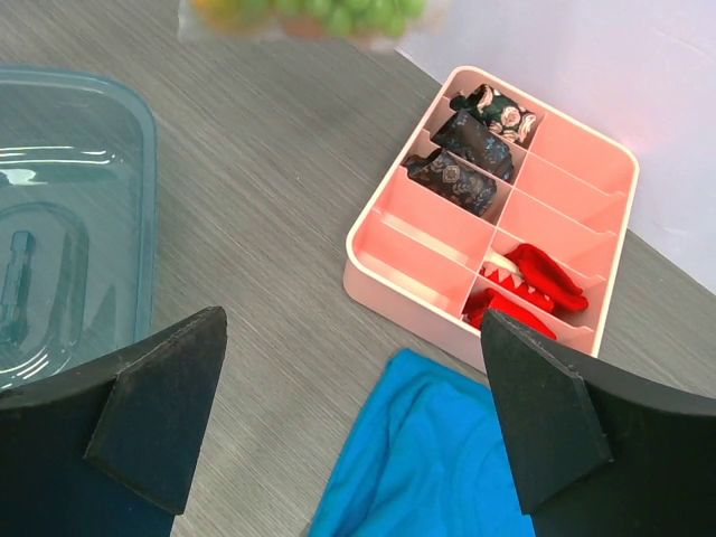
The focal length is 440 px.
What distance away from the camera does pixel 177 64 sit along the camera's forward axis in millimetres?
525

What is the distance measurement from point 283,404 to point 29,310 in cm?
23.2

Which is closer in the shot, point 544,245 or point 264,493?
point 264,493

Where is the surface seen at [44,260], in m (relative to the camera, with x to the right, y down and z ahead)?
(-0.285, -0.007, 0.391)

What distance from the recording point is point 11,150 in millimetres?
429

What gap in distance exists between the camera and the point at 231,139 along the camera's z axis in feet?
1.616

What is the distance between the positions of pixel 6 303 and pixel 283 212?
0.257 meters

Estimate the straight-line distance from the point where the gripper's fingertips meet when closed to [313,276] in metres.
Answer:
0.294

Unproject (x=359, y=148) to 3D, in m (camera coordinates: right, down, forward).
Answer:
(0.000, -0.143, 0.524)

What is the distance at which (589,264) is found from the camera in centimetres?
45.3

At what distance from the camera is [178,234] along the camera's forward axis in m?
0.431

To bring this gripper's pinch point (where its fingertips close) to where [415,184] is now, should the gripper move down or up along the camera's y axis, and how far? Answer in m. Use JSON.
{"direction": "up", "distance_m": 0.100}

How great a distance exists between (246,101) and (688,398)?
53.4cm

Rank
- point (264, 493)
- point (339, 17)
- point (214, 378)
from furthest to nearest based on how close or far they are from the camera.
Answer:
1. point (264, 493)
2. point (339, 17)
3. point (214, 378)

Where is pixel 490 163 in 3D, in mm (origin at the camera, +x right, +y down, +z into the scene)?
(138, -109, 460)

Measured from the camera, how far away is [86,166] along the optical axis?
1.440ft

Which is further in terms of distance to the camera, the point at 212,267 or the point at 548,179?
the point at 548,179

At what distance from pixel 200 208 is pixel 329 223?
13.3cm

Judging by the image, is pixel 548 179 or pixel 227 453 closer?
pixel 227 453

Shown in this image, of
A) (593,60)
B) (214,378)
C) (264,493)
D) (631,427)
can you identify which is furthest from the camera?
(593,60)

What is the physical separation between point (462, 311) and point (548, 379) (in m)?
0.313

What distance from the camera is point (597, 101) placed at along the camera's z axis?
1.599 feet

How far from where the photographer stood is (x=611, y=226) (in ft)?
1.499

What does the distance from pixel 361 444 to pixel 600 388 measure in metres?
0.318

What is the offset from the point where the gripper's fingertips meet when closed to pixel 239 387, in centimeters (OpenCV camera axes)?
(-10.1, 8.6, 23.1)

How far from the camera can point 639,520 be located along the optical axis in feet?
0.231

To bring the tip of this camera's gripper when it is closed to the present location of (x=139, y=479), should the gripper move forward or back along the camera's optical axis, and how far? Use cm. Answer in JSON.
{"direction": "back", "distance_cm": 5.7}
